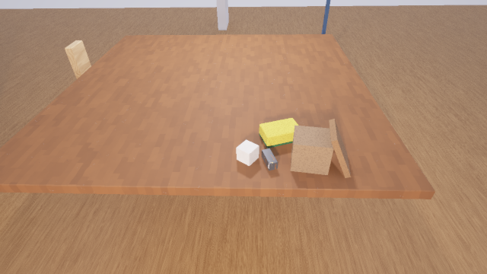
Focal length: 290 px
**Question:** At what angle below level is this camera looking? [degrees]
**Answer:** 37

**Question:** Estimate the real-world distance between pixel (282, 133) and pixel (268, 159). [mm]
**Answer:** 99

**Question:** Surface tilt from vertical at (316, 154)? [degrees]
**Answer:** 0

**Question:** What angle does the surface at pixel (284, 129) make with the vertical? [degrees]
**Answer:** 88

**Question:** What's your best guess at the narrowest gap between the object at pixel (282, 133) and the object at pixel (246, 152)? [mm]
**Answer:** 45

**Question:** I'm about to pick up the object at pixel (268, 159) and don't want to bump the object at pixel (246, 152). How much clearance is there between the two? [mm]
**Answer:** 8

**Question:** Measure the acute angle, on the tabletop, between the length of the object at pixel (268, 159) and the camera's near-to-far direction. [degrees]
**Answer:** 16

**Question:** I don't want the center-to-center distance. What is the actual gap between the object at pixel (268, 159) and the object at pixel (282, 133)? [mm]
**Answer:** 27

